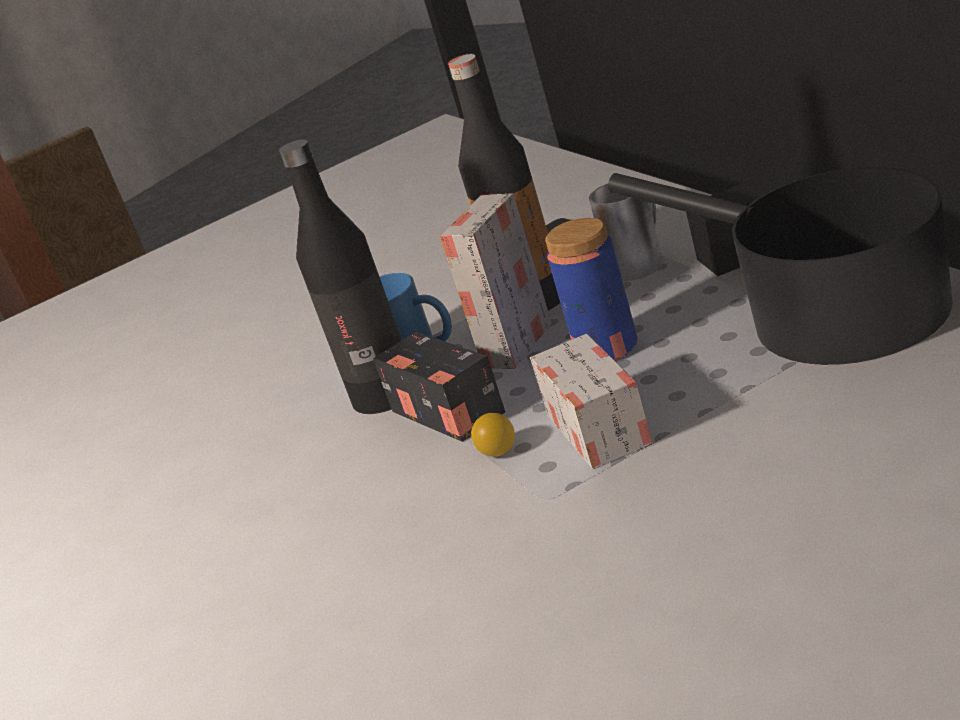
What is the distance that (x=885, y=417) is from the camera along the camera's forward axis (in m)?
1.256

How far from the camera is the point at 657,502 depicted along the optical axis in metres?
1.242

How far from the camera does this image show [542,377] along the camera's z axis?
4.493 feet

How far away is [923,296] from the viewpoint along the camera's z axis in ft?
4.362

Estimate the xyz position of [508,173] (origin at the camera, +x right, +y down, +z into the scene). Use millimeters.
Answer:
(31, -205, 1548)

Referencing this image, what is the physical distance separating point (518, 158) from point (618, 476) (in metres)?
0.426

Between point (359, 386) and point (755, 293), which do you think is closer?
point (755, 293)

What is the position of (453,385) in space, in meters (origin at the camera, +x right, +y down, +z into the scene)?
(-0.026, 0.025, 1.402)

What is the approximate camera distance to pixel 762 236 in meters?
1.463

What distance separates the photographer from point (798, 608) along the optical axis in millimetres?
1073

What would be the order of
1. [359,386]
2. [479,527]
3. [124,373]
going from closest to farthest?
[479,527]
[359,386]
[124,373]

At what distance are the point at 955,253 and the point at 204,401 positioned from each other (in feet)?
3.067

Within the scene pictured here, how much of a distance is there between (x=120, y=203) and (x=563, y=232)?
7.346 feet

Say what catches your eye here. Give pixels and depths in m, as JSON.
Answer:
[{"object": "box", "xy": [591, 400], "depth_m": 1.286}, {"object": "jar", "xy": [591, 285], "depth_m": 1.433}]

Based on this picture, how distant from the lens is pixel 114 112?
514.7 cm

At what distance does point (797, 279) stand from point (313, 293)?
495mm

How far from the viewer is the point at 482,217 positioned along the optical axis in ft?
4.870

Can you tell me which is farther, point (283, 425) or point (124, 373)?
point (124, 373)
